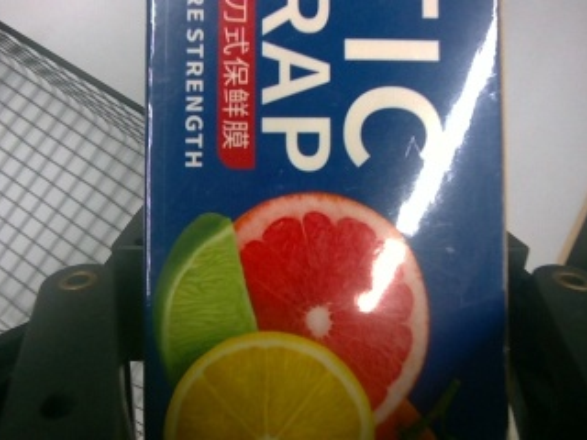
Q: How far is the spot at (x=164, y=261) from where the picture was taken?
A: 6.9 cm
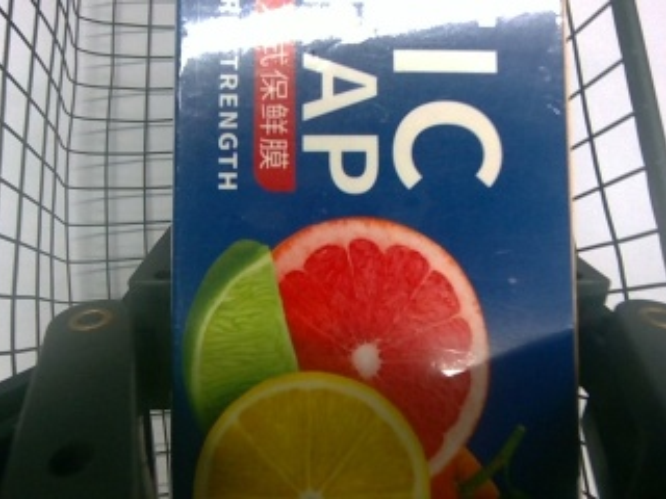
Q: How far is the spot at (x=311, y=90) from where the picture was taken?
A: 7.2 cm
